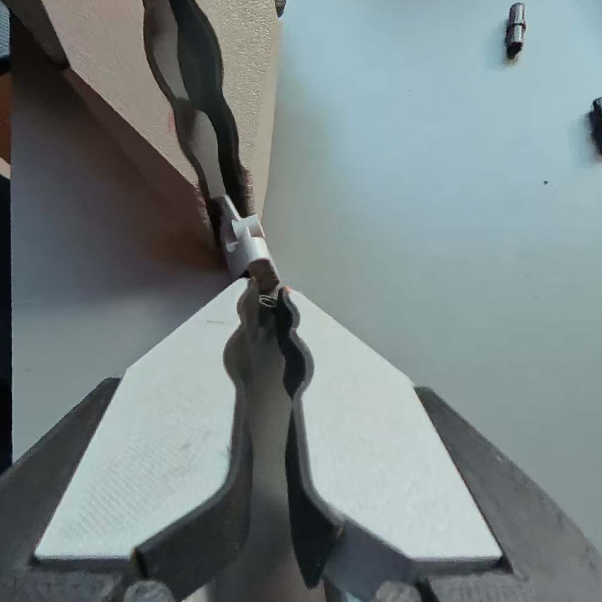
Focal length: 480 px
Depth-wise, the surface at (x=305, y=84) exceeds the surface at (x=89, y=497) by 0.116 m.
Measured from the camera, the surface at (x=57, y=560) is 0.059 m away.
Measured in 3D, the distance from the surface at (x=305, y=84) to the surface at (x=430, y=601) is 0.172 m.
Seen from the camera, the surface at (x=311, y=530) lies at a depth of 0.070 m.
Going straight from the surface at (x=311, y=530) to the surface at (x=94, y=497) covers 0.033 m.
